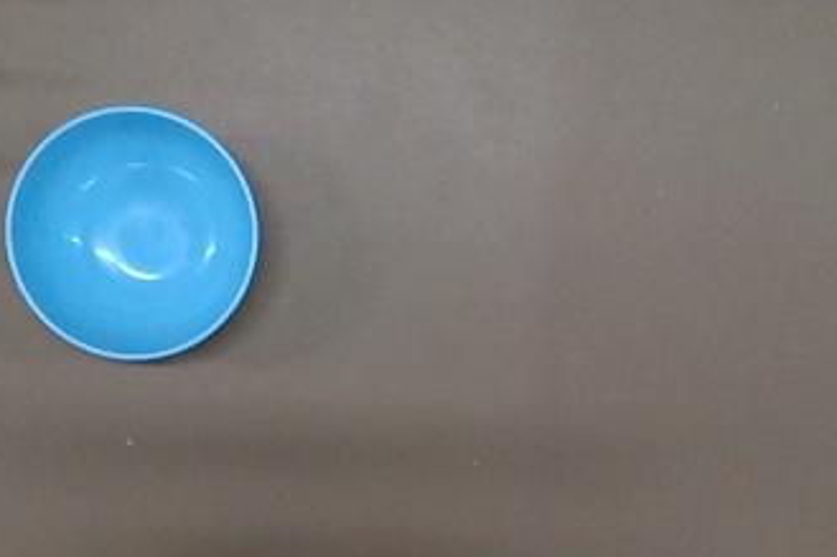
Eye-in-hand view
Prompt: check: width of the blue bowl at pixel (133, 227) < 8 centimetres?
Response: no

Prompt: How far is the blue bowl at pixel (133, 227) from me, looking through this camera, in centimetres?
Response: 56.2 centimetres

